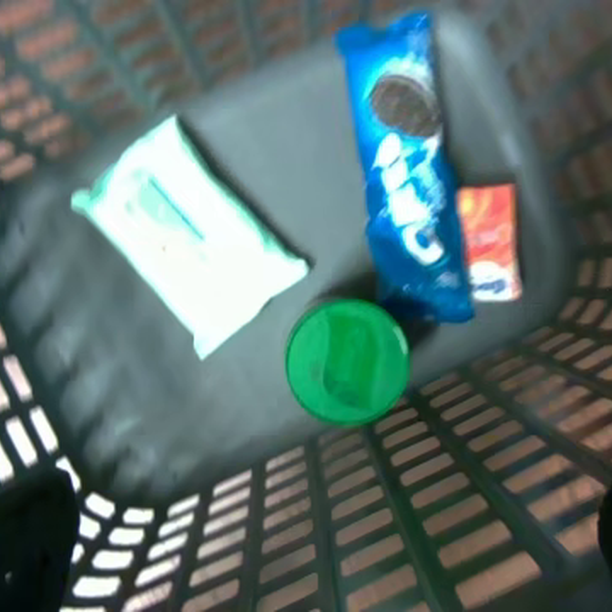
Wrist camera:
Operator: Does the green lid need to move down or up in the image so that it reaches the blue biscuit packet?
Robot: up
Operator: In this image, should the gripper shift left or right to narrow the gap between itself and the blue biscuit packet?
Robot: right
